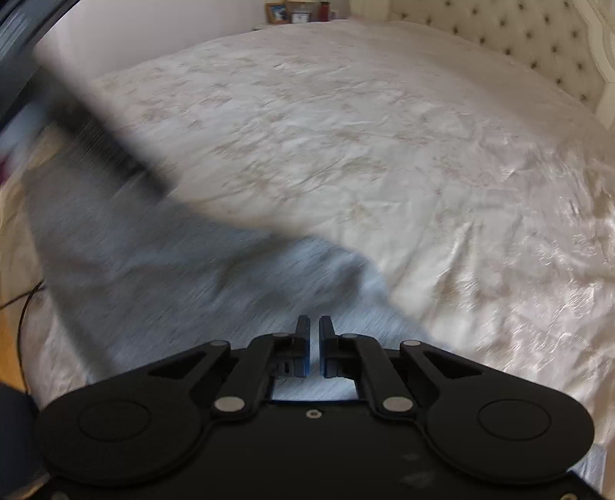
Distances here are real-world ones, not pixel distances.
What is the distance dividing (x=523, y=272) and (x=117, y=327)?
1.372ft

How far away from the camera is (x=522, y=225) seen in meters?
0.31

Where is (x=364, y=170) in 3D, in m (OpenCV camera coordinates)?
(0.066, -0.111, 0.353)

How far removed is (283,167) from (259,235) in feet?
0.41

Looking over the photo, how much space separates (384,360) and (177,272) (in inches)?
8.70

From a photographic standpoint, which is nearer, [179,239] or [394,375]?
[394,375]

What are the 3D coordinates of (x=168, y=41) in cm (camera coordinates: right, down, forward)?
(-84.1, -125.3, 114.7)

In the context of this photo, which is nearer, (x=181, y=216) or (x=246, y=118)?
(x=181, y=216)

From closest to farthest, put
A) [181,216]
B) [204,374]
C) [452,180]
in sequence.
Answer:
1. [204,374]
2. [181,216]
3. [452,180]

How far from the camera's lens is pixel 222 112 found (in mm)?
449

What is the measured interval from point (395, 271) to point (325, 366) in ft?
0.57

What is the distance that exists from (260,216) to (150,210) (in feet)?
0.45

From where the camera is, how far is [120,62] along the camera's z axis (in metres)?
1.02

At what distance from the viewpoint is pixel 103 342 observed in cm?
19.4

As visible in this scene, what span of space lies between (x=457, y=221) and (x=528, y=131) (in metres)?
0.54

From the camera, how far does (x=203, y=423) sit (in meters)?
0.05

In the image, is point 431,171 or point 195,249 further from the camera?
point 431,171

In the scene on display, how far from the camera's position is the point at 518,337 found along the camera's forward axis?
0.698 ft

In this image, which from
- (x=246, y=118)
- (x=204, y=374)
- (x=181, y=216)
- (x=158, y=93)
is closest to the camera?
(x=204, y=374)

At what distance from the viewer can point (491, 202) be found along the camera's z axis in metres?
0.33

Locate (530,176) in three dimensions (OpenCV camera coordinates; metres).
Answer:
(0.396, -0.146, 0.391)

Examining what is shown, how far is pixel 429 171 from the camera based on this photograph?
1.194ft

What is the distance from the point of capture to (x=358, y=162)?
0.36 metres
